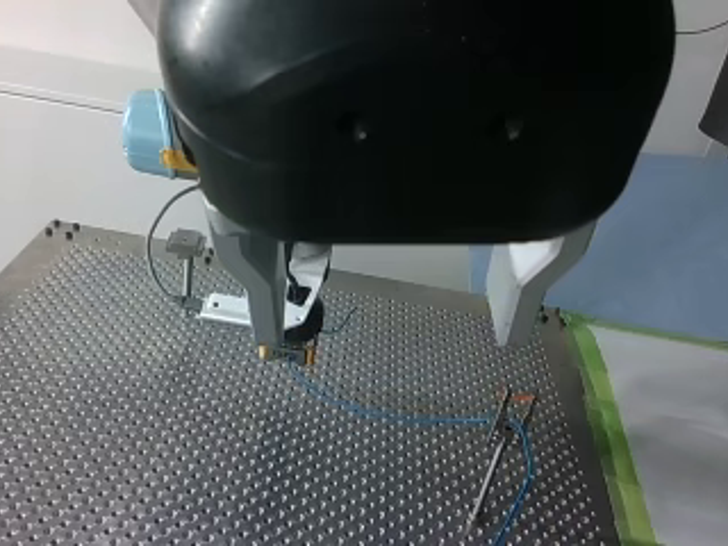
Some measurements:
Q1. Tell me the distance from the camera to pixel <60, 192>.
A. 3.02 m
B. 1.55 m
A1. B

Q2. Tell me the distance from the viewpoint to pixel <683, 228>.
A. 1.30 m
B. 0.70 m
A2. A

Q3. What is the Euclidean distance between pixel <485, 326> and pixel <683, 228>?
A. 0.51 m
B. 1.11 m
A3. A

Q4. Could you estimate how far pixel <704, 26> is from the camera?
A. 1.49 m
B. 0.96 m
A4. A

Q5. Give the depth of pixel <19, 240> relative to the camera.
A. 0.76 m
B. 3.47 m
C. 1.62 m
A5. C

Q6. I want the one farther from the camera, pixel <108, 510> or pixel <485, 326>.
A. pixel <108, 510>
B. pixel <485, 326>
A6. B

Q7. how far apart pixel <305, 310> and pixel <704, 26>
A. 1.27 m
B. 0.61 m
C. 0.29 m
D. 0.14 m
A7. A

